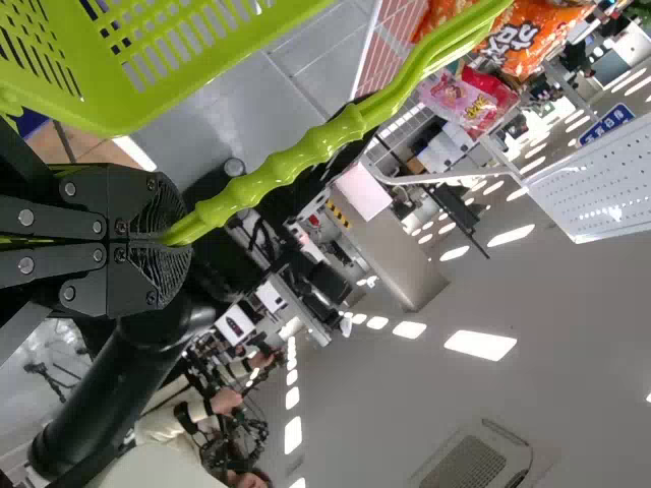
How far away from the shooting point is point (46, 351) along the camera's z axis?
3.60 meters

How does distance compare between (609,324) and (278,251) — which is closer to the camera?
(278,251)

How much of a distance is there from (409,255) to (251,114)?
14.524 feet

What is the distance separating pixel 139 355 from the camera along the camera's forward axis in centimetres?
39.9

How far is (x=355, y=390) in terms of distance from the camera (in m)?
5.01

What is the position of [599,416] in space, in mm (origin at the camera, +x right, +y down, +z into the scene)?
(1470, 944, 2114)

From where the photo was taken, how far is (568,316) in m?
3.11

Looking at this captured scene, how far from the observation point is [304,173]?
42.8cm

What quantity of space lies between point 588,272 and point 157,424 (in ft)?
11.43

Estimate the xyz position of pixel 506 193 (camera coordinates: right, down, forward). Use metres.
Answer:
(3.406, -0.874, 7.482)

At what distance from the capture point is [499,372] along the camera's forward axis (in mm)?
3128

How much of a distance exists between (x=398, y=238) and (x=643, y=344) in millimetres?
4313

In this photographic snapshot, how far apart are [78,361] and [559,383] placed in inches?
169.72

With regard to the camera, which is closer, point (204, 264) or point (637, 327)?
point (204, 264)

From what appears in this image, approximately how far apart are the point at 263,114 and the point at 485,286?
3.49 m

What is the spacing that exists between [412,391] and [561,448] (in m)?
1.89

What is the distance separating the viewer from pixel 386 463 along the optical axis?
10.431 ft

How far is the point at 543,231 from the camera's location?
16.215 ft

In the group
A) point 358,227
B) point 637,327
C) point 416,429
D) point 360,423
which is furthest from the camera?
point 358,227

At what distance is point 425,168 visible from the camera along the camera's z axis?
7628mm

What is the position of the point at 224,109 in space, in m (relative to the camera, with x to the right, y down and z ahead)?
(-0.590, -0.769, 2.341)

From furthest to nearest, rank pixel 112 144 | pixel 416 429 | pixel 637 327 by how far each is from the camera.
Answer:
pixel 416 429 → pixel 637 327 → pixel 112 144

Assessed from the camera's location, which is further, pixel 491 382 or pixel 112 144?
pixel 491 382
